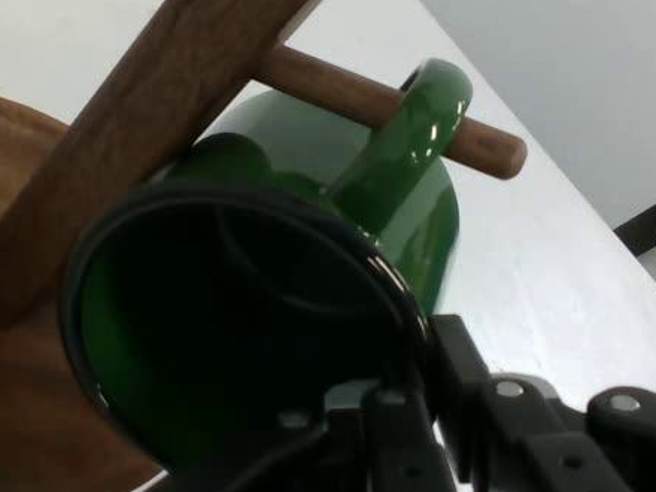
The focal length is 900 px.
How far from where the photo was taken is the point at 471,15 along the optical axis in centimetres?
102.4

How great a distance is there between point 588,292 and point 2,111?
0.40m

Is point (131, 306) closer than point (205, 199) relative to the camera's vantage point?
No

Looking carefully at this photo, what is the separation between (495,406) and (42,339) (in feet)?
0.59

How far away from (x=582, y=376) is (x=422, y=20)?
0.27m

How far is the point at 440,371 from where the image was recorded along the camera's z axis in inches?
7.09

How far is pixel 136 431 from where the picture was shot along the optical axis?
0.22 metres

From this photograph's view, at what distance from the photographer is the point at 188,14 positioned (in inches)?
7.53

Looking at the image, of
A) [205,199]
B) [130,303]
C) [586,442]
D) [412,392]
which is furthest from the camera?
[130,303]

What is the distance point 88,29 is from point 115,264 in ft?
0.70

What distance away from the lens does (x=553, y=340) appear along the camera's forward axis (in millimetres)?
532

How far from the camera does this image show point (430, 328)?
19.1 cm

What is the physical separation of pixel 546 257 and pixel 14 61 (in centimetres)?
35.4

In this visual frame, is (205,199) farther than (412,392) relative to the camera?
Yes

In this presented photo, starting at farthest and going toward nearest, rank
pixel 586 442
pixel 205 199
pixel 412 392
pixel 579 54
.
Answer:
1. pixel 579 54
2. pixel 205 199
3. pixel 412 392
4. pixel 586 442

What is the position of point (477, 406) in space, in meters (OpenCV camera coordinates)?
(0.026, 0.028, 0.159)

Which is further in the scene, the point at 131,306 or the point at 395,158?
the point at 131,306

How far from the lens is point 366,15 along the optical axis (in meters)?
0.59

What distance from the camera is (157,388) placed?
230 mm

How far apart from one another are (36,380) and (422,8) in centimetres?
46.3

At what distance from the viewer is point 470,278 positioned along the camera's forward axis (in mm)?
507

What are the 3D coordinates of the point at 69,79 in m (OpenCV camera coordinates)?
(-0.108, -0.069, 0.373)

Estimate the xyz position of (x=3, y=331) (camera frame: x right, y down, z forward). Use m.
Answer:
(-0.101, 0.027, 0.276)
